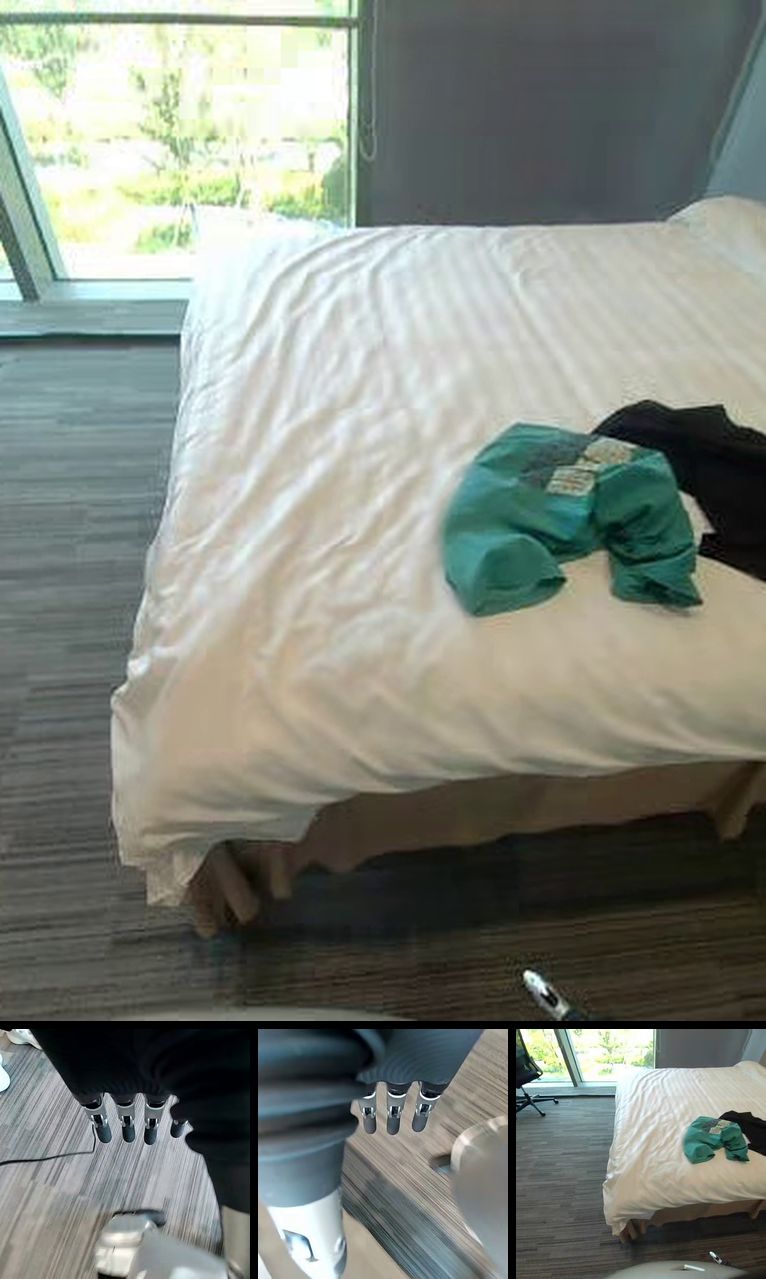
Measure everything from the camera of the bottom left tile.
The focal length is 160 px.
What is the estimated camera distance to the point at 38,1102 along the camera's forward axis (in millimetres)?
755

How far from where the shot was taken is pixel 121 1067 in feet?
0.238

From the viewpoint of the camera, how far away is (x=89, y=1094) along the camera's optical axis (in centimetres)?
9.2

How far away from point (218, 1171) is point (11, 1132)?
2.754 feet

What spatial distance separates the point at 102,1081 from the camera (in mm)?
81

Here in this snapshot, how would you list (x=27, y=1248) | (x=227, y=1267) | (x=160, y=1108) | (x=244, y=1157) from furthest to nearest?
(x=27, y=1248) → (x=160, y=1108) → (x=227, y=1267) → (x=244, y=1157)

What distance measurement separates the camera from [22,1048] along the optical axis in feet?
2.779

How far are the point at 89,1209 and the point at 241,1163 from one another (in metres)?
0.620

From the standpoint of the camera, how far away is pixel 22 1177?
65.6cm

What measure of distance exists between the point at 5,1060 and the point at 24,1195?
0.691 meters

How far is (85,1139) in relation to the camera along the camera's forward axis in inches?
27.68

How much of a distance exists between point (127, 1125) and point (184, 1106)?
108mm

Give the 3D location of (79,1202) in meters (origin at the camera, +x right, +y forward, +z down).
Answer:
(-0.181, 0.624, 0.190)

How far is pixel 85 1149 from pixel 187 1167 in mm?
445

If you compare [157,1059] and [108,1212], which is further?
[108,1212]

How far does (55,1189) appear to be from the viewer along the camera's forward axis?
642 millimetres

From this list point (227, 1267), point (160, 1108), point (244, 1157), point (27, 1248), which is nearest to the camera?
point (244, 1157)

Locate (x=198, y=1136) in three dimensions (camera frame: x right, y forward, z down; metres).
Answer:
(0.033, 0.070, -0.008)

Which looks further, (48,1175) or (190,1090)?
(48,1175)

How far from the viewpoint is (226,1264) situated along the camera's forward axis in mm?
95

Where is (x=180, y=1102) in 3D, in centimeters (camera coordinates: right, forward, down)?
(2.5, 7.0, -2.3)

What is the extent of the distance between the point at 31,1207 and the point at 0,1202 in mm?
124

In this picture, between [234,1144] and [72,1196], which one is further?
[72,1196]
